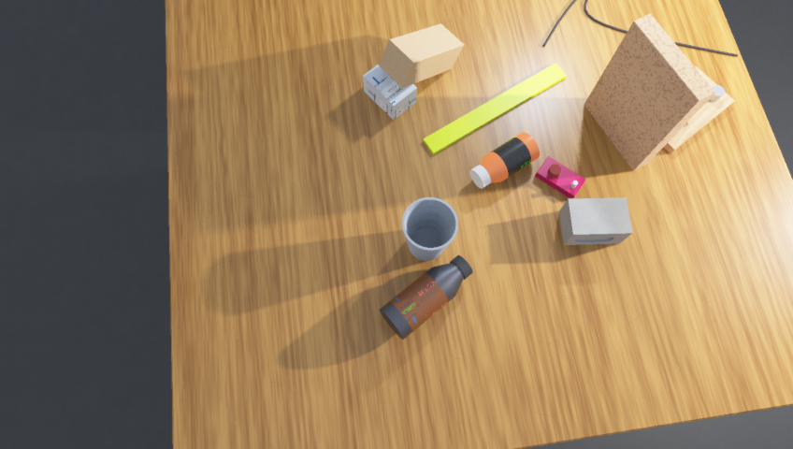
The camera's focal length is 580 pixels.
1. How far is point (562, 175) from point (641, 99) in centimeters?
14.1
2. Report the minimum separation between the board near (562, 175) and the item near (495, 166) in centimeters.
1.0
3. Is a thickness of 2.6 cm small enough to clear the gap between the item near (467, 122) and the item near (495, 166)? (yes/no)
Yes.
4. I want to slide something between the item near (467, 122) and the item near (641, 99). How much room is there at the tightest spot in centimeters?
5.1
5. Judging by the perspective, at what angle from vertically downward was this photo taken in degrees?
20
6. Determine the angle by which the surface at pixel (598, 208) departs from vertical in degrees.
90
